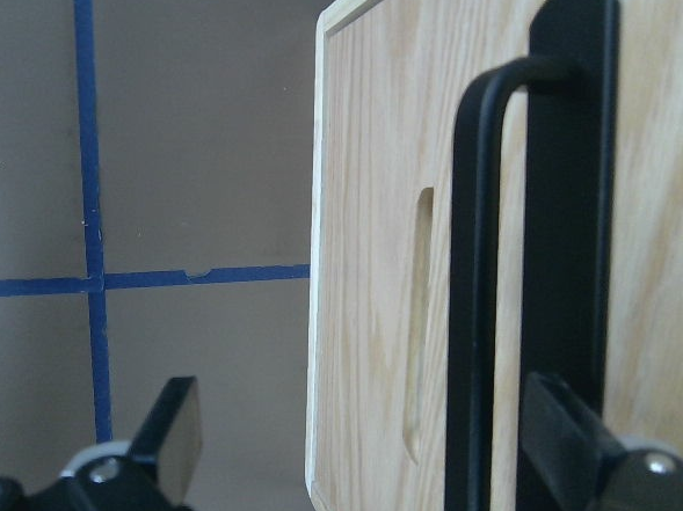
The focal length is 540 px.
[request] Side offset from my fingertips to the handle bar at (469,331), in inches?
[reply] right: 1.1
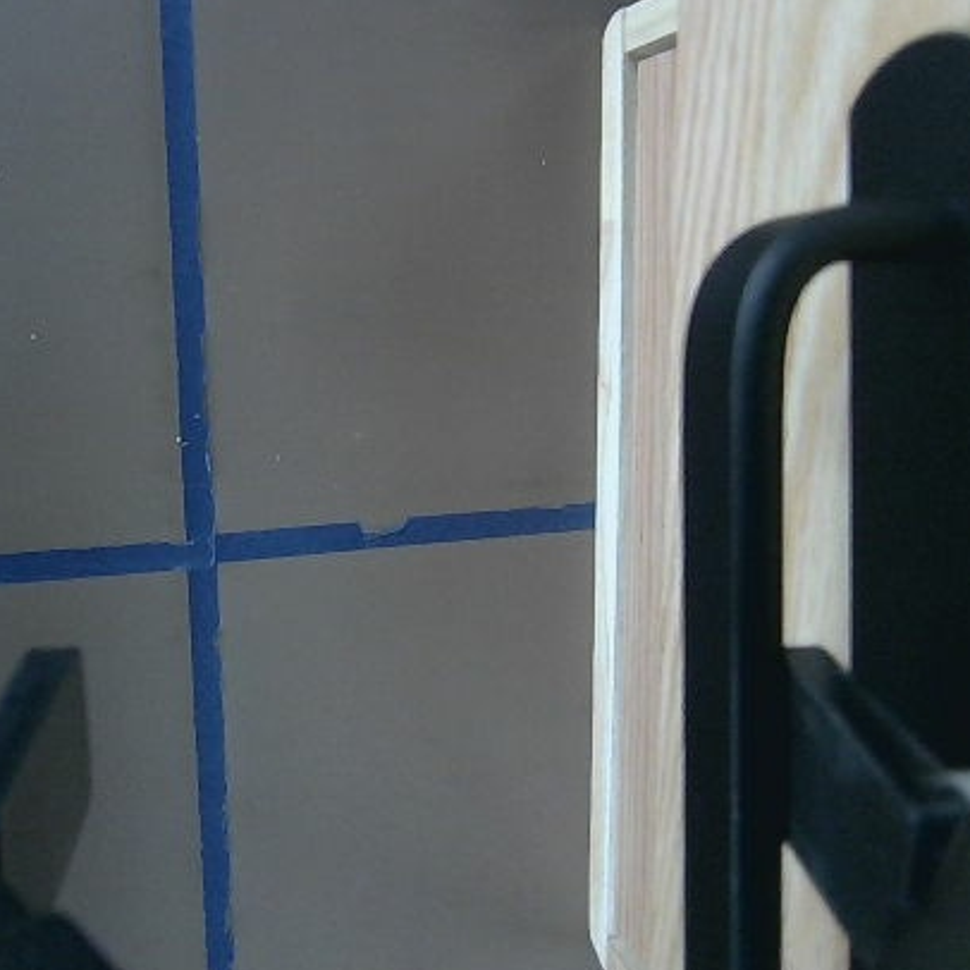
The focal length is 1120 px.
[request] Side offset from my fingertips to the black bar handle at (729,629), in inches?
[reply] right: 1.4
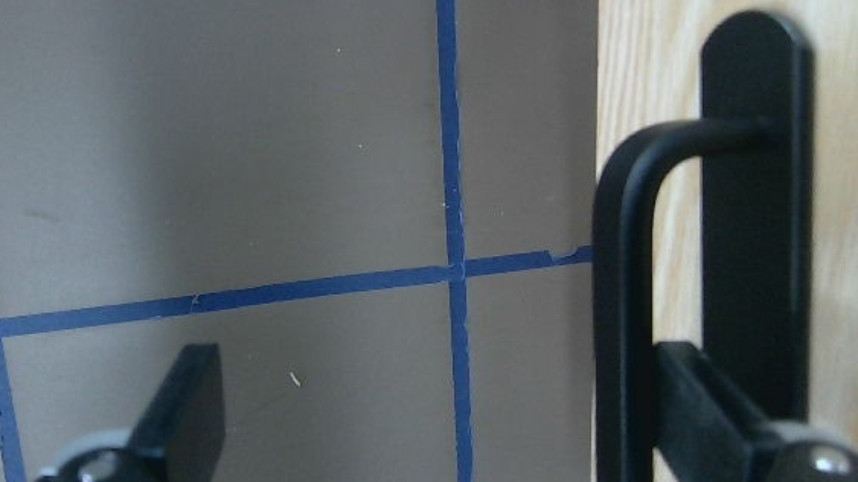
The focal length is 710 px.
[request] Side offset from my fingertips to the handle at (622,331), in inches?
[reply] right: 1.3
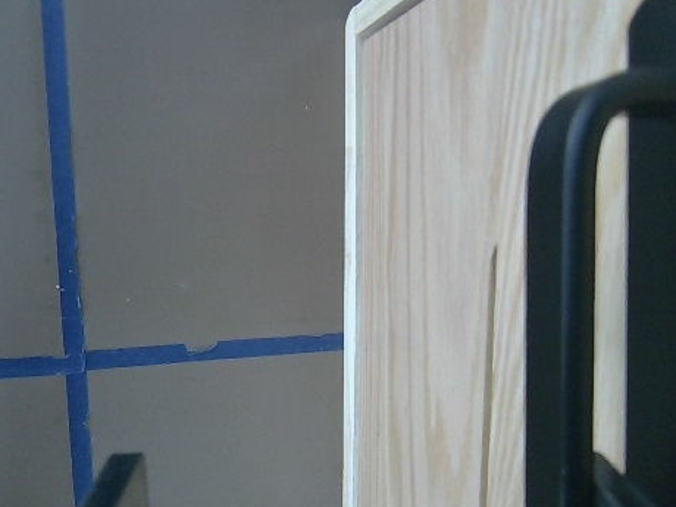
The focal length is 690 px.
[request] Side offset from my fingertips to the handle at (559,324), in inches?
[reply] right: 1.5
